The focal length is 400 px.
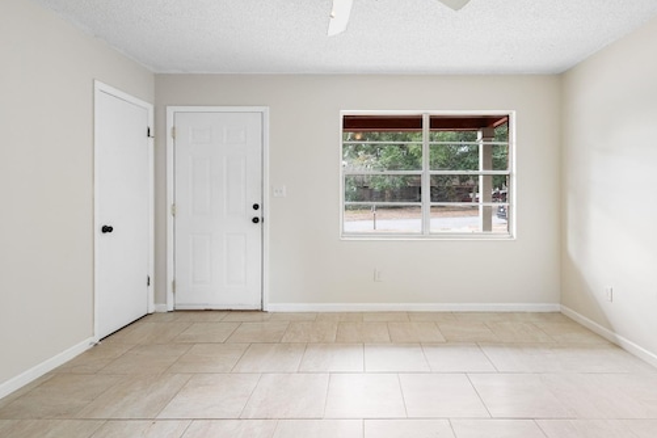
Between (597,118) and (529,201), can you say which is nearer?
(597,118)

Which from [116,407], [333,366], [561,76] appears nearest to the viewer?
[116,407]

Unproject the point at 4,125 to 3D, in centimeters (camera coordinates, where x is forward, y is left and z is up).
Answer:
(250, 193, 57)

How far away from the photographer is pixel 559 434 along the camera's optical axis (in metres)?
2.03

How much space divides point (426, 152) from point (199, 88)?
8.06 feet

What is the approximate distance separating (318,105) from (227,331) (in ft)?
7.66

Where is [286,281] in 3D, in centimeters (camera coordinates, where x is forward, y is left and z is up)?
(418, 42, -63)

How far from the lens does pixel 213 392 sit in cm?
259

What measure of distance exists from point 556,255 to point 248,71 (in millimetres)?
3689

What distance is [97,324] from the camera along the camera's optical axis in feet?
11.2

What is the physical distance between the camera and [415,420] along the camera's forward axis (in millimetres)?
2199

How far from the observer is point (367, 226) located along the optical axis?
4.22 m

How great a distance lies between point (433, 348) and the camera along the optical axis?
3.18 m

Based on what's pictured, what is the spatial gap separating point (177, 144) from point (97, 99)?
96 cm

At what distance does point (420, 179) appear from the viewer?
415 cm

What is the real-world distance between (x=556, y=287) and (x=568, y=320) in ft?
1.26

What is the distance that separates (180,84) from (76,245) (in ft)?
6.31

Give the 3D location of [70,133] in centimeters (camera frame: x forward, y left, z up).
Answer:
(303, 189, 64)

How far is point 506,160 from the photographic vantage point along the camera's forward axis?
4.10 metres

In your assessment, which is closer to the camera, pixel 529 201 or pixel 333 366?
pixel 333 366

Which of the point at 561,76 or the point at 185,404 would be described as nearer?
the point at 185,404

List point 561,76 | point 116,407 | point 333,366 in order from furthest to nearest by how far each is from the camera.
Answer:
point 561,76
point 333,366
point 116,407

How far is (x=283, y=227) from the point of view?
164 inches
